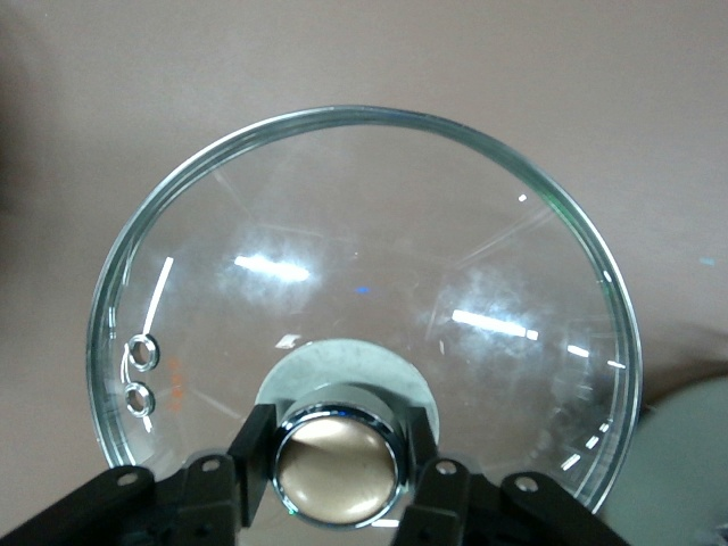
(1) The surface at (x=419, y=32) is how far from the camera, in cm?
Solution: The camera is 38.4 cm from the surface at (x=419, y=32).
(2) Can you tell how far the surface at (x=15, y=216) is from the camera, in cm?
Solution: Somewhere near 44.8 cm.
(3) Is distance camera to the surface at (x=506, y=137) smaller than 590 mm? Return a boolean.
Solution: True
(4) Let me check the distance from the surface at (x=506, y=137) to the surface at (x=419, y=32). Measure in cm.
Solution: It's about 12.0 cm.
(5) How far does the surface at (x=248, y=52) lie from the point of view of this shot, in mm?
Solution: 400 mm or so.
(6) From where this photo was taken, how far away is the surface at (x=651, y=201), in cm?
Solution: Close to 39.0 cm.
